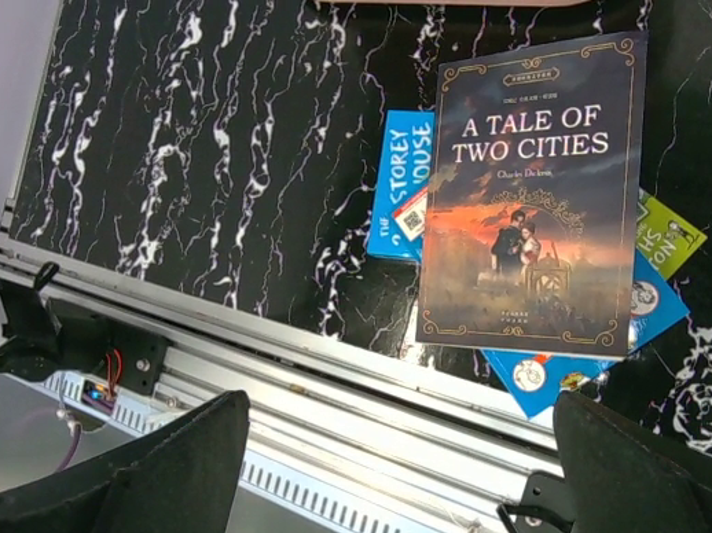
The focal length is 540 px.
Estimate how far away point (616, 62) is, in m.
0.35
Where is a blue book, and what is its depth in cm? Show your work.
Location: (404, 168)
Endpoints: (393, 257), (409, 111)
Apparent span = √((409 - 393)² + (257 - 111)²) = 147 px
Actual span ≈ 13.1 cm
Depth = focal length · actual span / apparent span = 540 · 13.1 / 147 = 48.1 cm
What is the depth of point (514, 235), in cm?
37.2
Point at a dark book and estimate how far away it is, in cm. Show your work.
Location: (532, 193)
Endpoints: (521, 351), (544, 45)
Apparent span = √((544 - 521)² + (351 - 45)²) = 307 px
Actual span ≈ 21.0 cm
Depth = focal length · actual span / apparent span = 540 · 21.0 / 307 = 36.9 cm
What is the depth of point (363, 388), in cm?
50.9
